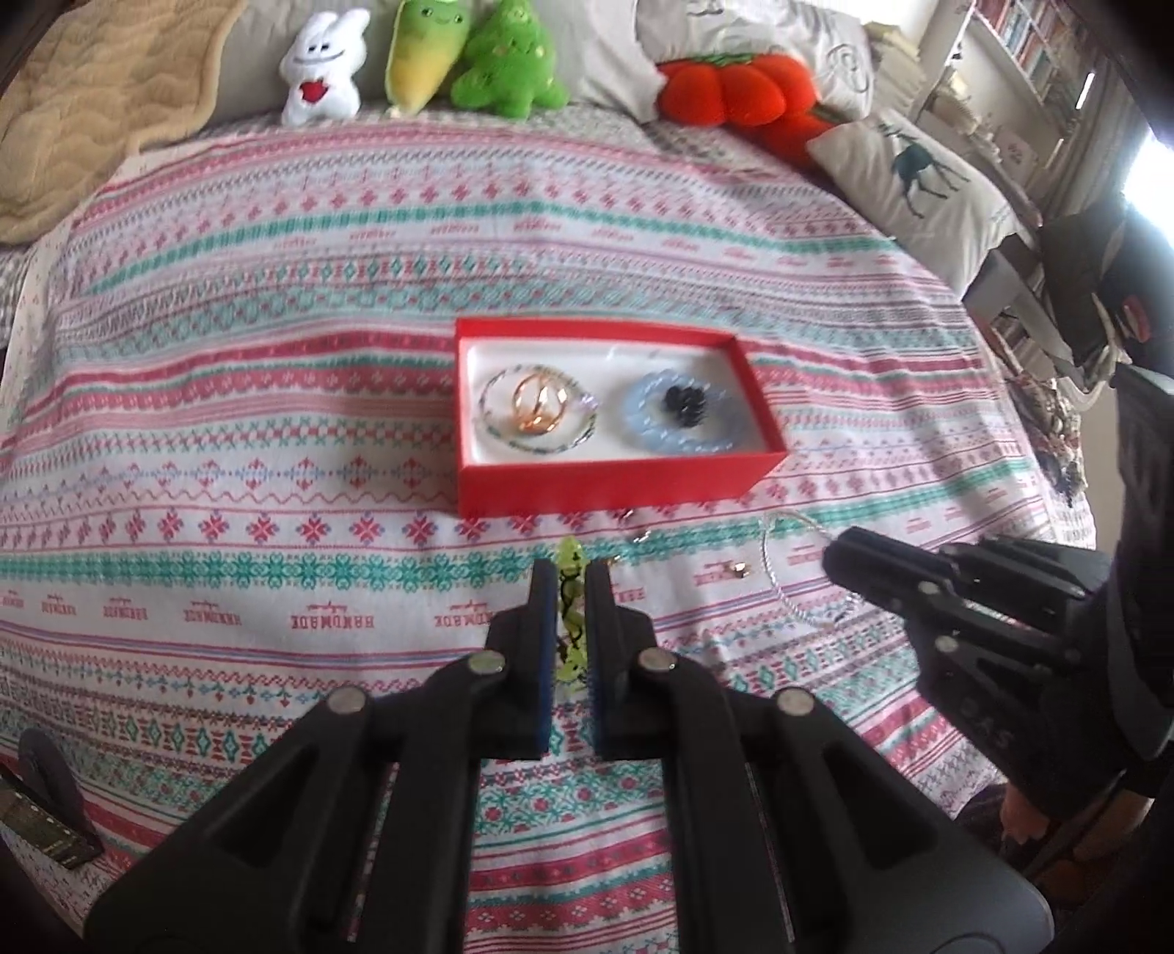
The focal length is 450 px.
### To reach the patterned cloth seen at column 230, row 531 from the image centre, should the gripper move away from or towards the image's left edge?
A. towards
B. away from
A

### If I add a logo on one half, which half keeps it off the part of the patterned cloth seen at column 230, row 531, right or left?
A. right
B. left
A

